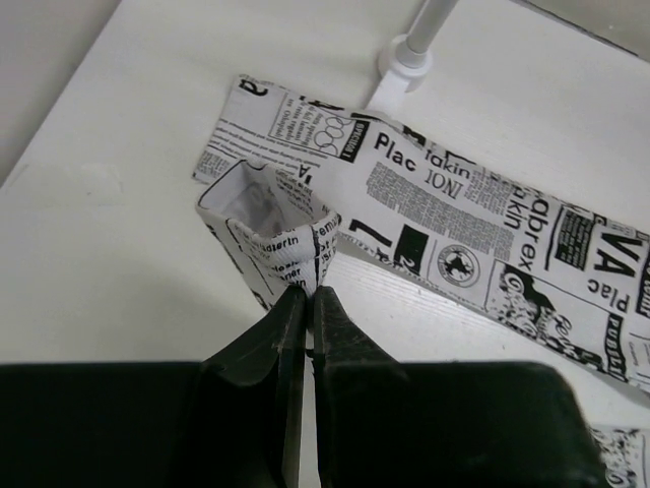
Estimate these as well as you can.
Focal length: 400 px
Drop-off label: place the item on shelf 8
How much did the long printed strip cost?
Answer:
Can't tell from the photo.
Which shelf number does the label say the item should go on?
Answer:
The label says shelf 8.
Estimate the camera's range to the surface at (x=473, y=43). Answer in millimeters.
Answer:
497 mm
which one is more distant the surface at (x=18, y=312) or the surface at (x=444, y=29)
Answer:
the surface at (x=444, y=29)
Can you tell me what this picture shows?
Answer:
A dark gripper holds a piece of newspaper-print material above a white surface, where a long strip with the same kind of print lies near the base of a white pole.
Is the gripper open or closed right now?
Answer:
The gripper is closed, with its fingers pinched together.
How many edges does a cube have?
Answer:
Twelve edges.
depth of the fabric seen at (x=309, y=288)
Answer in millimeters.
Answer:
143 mm
